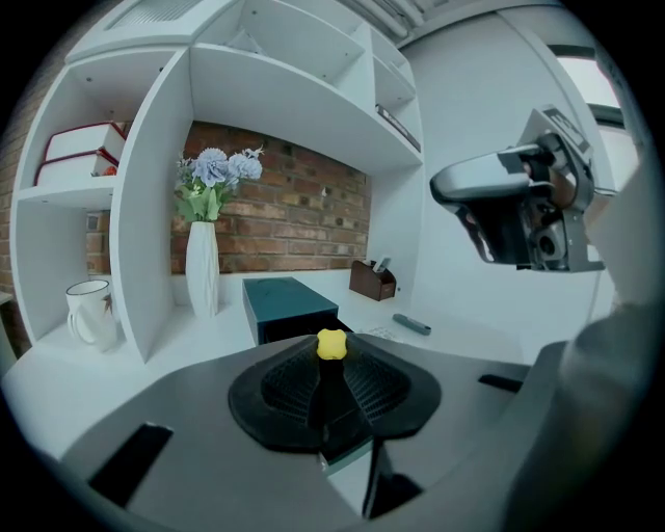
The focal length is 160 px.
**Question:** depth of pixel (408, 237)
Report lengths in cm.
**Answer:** That's 53.4 cm.

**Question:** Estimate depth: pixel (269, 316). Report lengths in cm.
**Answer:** 22.3 cm, roughly.

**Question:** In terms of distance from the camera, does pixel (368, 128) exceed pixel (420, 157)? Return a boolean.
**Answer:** False

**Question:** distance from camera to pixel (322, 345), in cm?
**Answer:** I'd estimate 9.8 cm.

